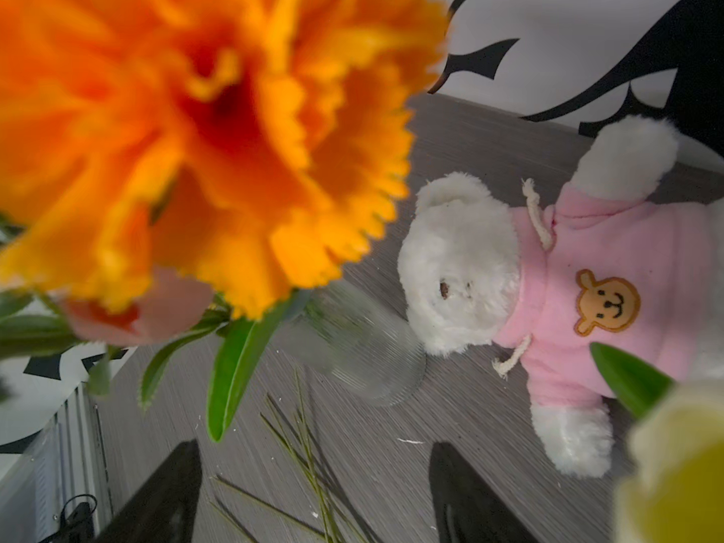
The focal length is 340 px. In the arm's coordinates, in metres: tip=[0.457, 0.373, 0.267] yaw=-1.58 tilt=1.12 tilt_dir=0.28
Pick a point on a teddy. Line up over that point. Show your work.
Teddy: at (595, 295)
Where the gripper would land: (481, 487)
Offset right in the image ≈ 0.103 m
Offset up in the image ≈ 0.093 m
Image right, in the arm's axes = (cos(yaw), sin(yaw)) = (cos(-1.58), sin(-1.58)) = (-0.009, -1.000)
Image up, in the arm's axes = (-sin(yaw), cos(yaw)) = (1.000, -0.009)
Move = offset right · image right + offset up · image up = 0.103 · (-0.009, -1.000) + 0.093 · (1.000, -0.009) = (0.092, -0.104) m
Goal = tip + move = (0.457, 0.373) + (0.092, -0.104) = (0.549, 0.269) m
Length of the move = √(0.092² + (-0.104)²) = 0.139 m
Already lined up (within 0.02 m)? 0.139 ≥ 0.02, so no
